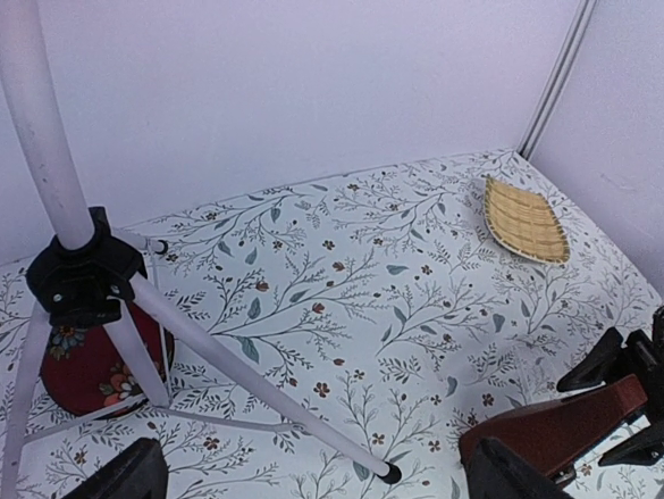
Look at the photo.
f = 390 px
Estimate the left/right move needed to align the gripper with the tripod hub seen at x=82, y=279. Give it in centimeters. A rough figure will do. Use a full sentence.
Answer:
The lateral offset of the tripod hub seen at x=82, y=279 from the gripper fingertips is 11 centimeters left.
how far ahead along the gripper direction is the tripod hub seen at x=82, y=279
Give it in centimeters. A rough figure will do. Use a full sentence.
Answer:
Counting only the direction the gripper points, the tripod hub seen at x=82, y=279 is ahead of the jaw tips by 8 centimeters.
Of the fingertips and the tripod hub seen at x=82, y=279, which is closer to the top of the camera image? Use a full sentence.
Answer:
The tripod hub seen at x=82, y=279 is closer to the top edge than the fingertips.
